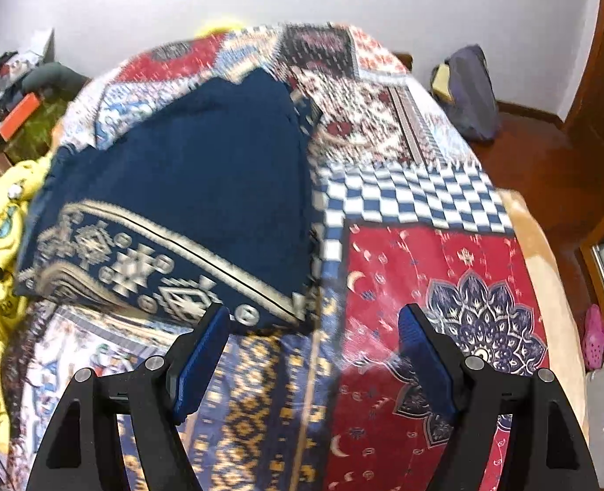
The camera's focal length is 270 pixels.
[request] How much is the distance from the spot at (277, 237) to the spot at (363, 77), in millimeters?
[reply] 372 mm
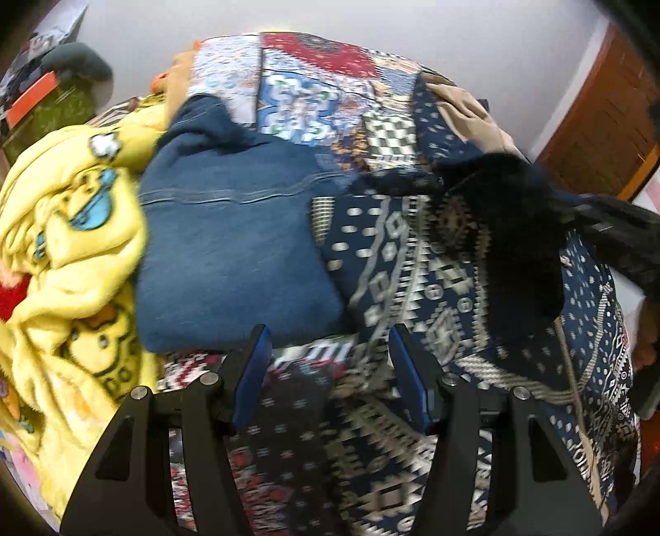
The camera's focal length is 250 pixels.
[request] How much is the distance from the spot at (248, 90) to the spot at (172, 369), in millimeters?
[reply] 333 mm
